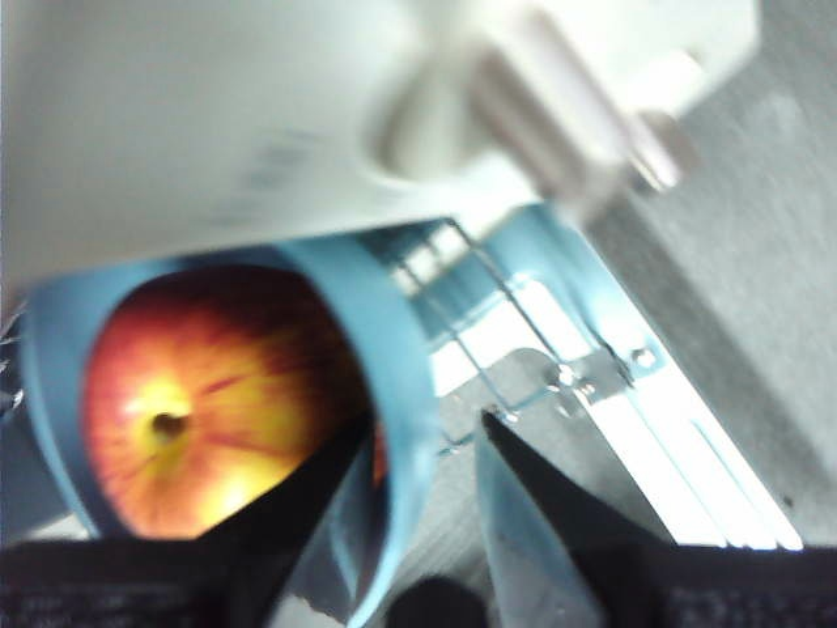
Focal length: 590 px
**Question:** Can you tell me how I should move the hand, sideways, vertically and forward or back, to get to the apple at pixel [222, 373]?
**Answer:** 42 millimetres left, 17 millimetres up and 6 millimetres back.

